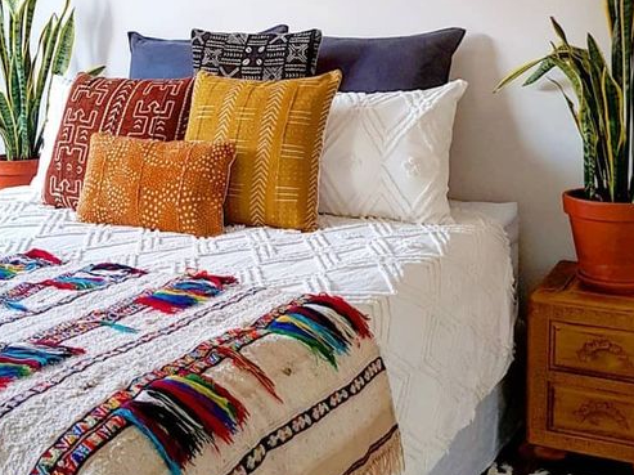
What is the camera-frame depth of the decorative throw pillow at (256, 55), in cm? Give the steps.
Opposite edges: (192, 56), (318, 55)
Physical span across the line of sight ≈ 36.6 cm
Apparent span = √((318 - 192)² + (56 - 55)²) = 126 px
Focal length ≈ 1010 px
Depth = focal length · physical span / apparent span = 1010 · 36.6 / 126 = 293.4 cm
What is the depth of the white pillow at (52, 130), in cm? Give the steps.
Opposite edges: (68, 73), (36, 198)
Physical span across the line of sight ≈ 41.1 cm
Apparent span = √((68 - 36)² + (198 - 73)²) = 129 px
Depth = focal length · physical span / apparent span = 1010 · 41.1 / 129 = 321.8 cm
